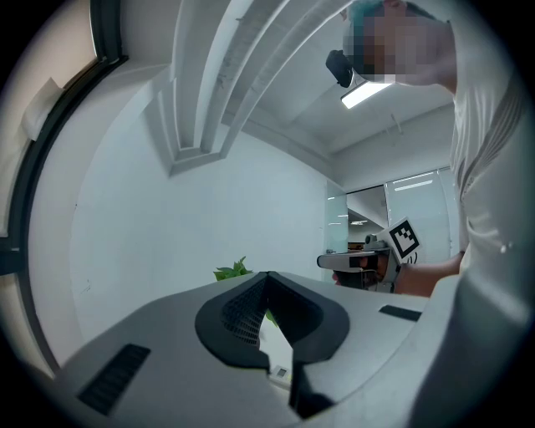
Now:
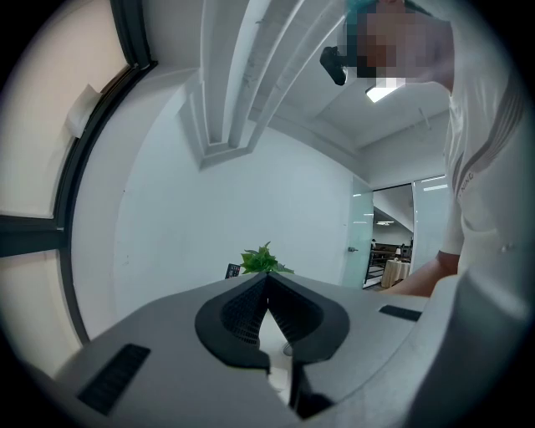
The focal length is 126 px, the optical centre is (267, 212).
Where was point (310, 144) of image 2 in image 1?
[285, 149]
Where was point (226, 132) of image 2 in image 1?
[198, 136]
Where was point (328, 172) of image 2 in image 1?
[303, 177]
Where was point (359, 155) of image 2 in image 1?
[332, 159]
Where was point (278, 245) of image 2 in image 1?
[256, 253]
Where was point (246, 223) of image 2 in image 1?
[220, 233]
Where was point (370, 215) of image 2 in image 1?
[345, 216]
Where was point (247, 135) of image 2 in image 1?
[219, 139]
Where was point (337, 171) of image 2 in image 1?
[311, 176]
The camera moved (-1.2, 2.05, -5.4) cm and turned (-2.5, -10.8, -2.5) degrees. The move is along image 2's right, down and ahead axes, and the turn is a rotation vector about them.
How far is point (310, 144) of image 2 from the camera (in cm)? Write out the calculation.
Same point in image 1: (285, 149)
Lens distortion: too large to triangulate
Depth by eye ≈ 201.8 cm
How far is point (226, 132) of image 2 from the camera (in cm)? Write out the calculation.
Same point in image 1: (198, 136)
Lens distortion: too large to triangulate
Depth by eye ≈ 127.2 cm
